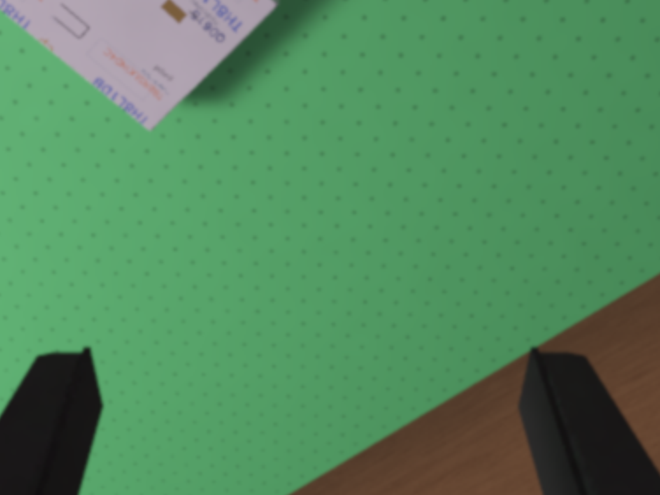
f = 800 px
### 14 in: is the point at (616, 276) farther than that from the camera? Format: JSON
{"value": true}

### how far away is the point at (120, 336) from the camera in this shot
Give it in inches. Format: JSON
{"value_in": 25.3}

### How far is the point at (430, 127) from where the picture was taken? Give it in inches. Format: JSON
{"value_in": 20.9}

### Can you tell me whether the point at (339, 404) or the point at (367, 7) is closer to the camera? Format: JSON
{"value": "point at (367, 7)"}

